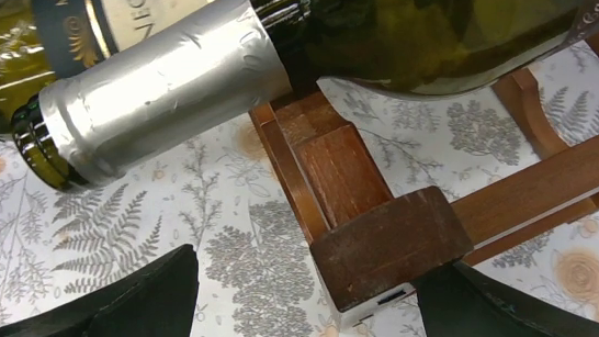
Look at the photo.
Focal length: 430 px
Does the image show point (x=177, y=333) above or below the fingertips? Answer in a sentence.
Point (x=177, y=333) appears below the fingertips in the image.
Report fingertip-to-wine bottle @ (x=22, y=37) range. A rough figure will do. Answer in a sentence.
The wine bottle @ (x=22, y=37) sits 165 mm from the gripper's fingertips.
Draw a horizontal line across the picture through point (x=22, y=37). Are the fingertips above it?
No.
